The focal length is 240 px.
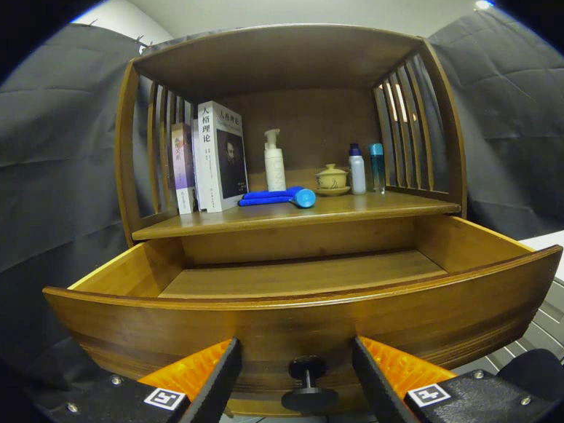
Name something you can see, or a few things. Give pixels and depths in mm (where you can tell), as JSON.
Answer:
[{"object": "folded blue cloth", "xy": [268, 194], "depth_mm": 521}, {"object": "white pump bottle", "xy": [274, 164], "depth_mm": 549}, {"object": "drawer floor", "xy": [300, 274], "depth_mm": 383}, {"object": "countertop stand books", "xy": [217, 158], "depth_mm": 457}, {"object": "black knob", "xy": [308, 382]}, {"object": "yellow lidded cup", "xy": [332, 178], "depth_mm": 528}]

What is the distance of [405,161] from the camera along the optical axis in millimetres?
487

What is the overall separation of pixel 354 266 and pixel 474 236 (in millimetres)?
211

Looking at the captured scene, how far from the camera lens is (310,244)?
1.472 feet

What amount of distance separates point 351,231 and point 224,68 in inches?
19.34

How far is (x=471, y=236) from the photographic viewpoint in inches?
9.96

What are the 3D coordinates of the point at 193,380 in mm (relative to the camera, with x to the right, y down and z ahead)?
(-43, 87, 78)

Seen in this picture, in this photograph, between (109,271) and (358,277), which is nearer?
(109,271)

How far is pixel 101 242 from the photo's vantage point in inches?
29.48

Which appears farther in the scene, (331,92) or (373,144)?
(331,92)

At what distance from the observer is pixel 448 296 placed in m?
0.114

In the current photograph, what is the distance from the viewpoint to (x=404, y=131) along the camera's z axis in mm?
466

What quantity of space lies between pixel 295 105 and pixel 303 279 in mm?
542

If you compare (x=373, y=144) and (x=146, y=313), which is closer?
(x=146, y=313)

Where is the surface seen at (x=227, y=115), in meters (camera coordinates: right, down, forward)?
(-0.127, -0.258, 0.503)

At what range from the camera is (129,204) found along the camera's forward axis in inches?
12.97

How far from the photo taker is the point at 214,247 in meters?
0.460

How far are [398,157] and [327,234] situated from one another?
0.302m
